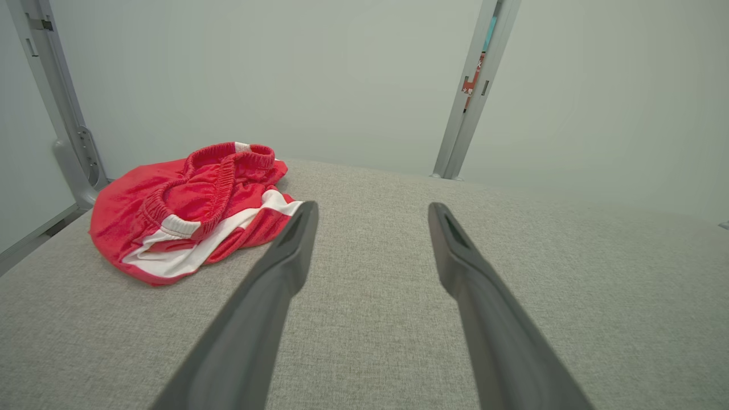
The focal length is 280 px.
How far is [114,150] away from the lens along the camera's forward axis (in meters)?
0.77

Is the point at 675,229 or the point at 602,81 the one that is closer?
the point at 675,229

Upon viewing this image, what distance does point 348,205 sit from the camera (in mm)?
340

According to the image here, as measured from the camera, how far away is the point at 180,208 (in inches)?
9.15

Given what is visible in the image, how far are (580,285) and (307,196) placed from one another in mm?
312

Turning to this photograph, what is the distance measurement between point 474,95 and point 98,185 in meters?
1.09

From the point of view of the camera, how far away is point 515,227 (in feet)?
1.16

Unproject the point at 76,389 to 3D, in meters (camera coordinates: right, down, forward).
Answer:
(-0.173, 0.117, 0.153)

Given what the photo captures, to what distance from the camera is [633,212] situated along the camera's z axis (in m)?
0.47

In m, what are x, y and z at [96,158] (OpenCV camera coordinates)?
(-0.779, -0.107, 0.777)

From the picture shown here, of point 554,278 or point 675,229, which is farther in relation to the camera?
point 675,229

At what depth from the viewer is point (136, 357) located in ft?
0.57

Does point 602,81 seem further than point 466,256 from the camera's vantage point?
Yes

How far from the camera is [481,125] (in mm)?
715

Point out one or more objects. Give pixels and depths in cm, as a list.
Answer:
- crumpled red garment (188, 210): 24.1 cm

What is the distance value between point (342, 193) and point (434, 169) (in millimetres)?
476

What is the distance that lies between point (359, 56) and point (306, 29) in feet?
0.42

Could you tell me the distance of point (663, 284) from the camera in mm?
296
